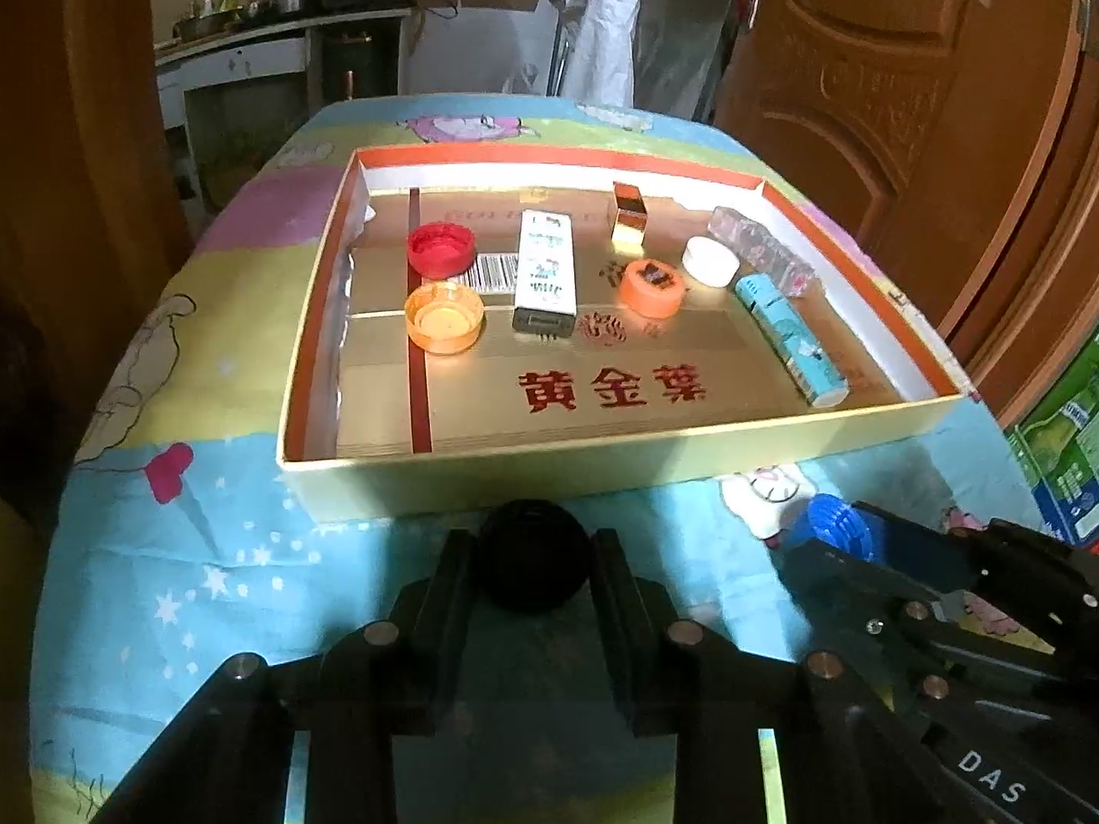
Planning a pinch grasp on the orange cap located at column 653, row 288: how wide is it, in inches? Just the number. 1.1
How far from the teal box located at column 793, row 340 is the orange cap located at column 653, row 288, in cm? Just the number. 7.4
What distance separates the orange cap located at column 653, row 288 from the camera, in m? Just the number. 0.198
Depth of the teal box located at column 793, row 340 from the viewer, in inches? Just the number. 7.8
